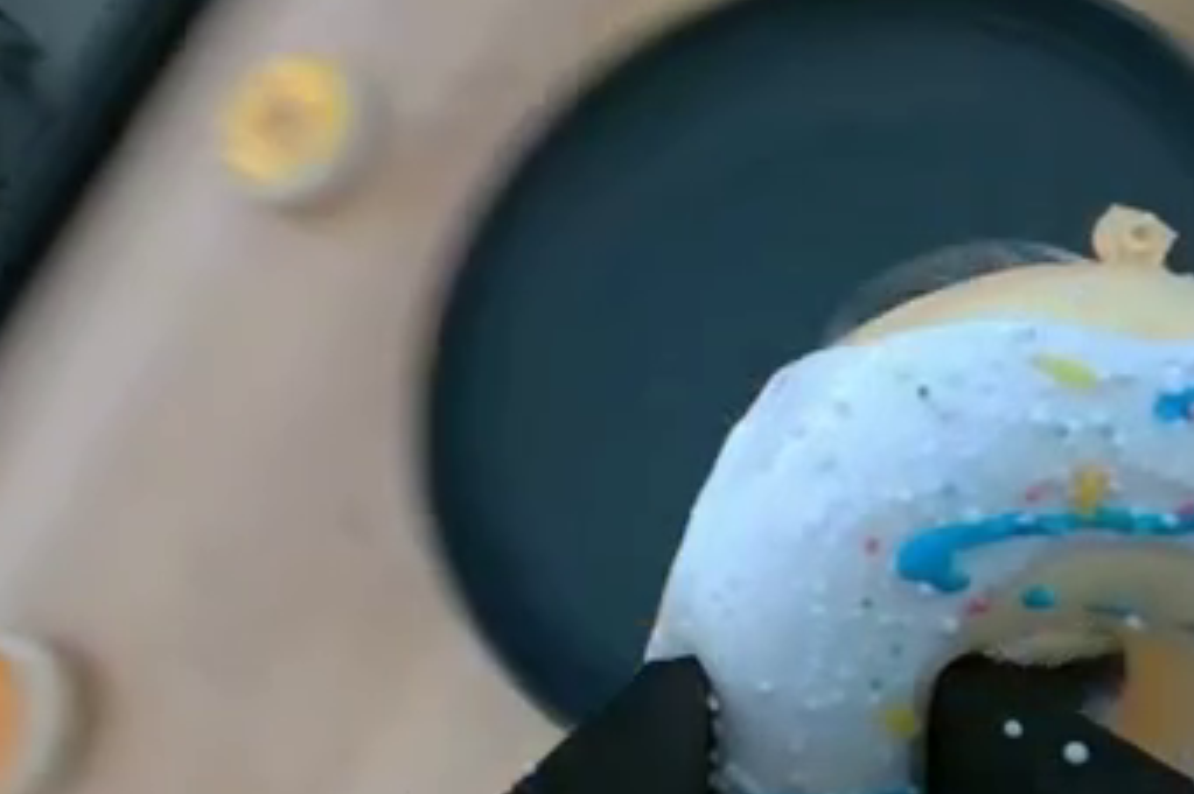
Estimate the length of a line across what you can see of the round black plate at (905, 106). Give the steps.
Actual span ≈ 19.1 cm
Edges: (431, 488), (1176, 48)
Span in pixels = sqrt((1176 - 431)^2 + (488 - 48)^2) = 865 px
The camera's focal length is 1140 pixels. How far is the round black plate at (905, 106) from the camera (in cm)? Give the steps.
Distance from the camera = focal length * actual span / span in pixels = 1140 * 19.1 / 865 = 25.2 cm
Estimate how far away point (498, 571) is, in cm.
26.6
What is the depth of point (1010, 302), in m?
0.10
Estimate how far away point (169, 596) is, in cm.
32.2
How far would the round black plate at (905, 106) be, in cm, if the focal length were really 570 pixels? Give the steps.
Distance from the camera = focal length * actual span / span in pixels = 570 * 19.1 / 865 = 12.6 cm
